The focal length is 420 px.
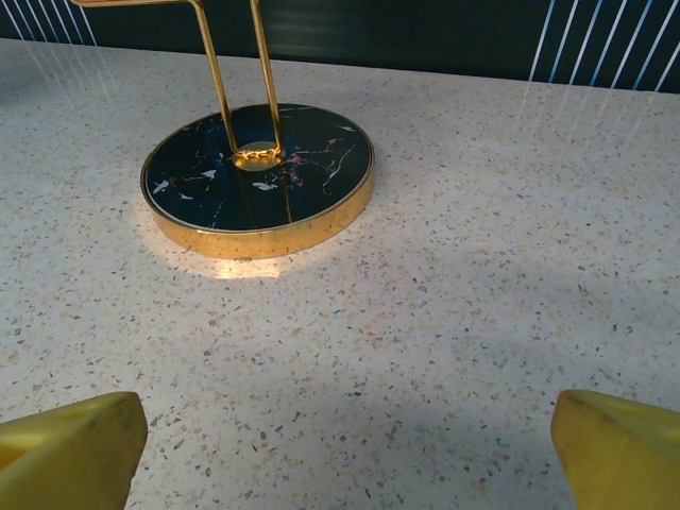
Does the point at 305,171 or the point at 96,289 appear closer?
the point at 96,289

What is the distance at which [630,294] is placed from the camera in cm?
21.5

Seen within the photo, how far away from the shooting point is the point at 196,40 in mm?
469

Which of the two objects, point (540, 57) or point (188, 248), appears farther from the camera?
point (540, 57)

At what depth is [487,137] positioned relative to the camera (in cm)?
32.6

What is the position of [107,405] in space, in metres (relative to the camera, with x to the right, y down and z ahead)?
(-0.047, 0.029, 0.083)

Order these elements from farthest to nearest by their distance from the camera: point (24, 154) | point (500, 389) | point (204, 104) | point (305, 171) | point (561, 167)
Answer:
point (204, 104) > point (24, 154) > point (561, 167) > point (305, 171) > point (500, 389)

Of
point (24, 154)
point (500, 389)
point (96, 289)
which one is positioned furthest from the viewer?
point (24, 154)

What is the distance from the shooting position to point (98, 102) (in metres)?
0.391

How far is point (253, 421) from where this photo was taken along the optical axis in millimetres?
176

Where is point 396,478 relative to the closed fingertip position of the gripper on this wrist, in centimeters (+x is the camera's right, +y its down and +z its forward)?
(2.0, 4.9, 6.5)

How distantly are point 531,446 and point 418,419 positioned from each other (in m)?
0.046

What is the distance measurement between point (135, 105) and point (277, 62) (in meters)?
0.153

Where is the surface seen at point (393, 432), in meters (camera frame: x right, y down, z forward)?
(0.021, 0.071, 0.171)

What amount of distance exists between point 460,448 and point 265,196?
0.170 m

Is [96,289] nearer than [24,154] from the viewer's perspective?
Yes

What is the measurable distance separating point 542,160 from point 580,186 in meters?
0.035

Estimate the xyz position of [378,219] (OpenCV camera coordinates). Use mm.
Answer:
(23, -25, 263)

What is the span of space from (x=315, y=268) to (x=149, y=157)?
14.6cm

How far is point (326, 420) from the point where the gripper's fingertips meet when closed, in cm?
8.9

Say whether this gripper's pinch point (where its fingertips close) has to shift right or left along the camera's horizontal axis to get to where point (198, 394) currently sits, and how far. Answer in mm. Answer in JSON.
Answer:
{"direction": "left", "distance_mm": 65}

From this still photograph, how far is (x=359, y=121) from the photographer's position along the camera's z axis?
34.8cm

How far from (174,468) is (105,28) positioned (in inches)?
20.78

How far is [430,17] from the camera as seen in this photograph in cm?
39.0

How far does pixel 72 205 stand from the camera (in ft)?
0.925

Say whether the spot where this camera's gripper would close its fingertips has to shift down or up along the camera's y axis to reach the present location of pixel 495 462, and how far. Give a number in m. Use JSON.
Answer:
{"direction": "down", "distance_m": 0.045}

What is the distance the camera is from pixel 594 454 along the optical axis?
8.0 cm
